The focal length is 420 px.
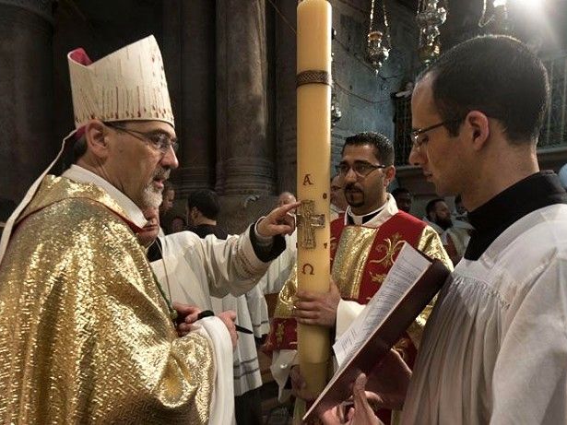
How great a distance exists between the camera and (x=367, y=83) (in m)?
7.85

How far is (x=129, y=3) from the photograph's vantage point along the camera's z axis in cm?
1036

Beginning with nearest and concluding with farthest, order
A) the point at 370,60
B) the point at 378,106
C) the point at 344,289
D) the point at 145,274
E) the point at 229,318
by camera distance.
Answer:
1. the point at 145,274
2. the point at 229,318
3. the point at 344,289
4. the point at 370,60
5. the point at 378,106

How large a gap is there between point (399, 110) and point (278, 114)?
3.88 m

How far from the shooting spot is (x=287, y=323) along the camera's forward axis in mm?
2217

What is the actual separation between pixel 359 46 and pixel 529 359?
7217 millimetres

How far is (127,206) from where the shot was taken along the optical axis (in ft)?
4.58

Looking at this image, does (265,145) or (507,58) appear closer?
(507,58)

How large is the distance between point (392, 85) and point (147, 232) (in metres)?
7.90

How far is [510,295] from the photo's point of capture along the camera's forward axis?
2.74 ft

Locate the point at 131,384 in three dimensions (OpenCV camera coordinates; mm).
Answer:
(-378, 429, 1043)

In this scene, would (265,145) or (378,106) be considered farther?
(378,106)

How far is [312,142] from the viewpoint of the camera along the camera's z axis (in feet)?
4.55

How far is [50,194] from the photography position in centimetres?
124

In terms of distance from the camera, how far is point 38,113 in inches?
269

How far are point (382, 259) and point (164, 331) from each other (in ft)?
4.36

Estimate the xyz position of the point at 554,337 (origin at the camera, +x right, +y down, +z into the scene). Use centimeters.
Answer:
(46, 21, 70)

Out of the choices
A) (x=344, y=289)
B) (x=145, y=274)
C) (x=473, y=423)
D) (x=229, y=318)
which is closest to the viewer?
(x=473, y=423)

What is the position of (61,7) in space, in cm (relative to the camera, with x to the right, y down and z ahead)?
(-552, -509, 1043)

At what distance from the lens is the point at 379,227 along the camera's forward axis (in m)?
2.31

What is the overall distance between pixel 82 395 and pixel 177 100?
6672 millimetres

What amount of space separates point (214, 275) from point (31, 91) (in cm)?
586

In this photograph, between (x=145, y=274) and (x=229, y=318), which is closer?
(x=145, y=274)
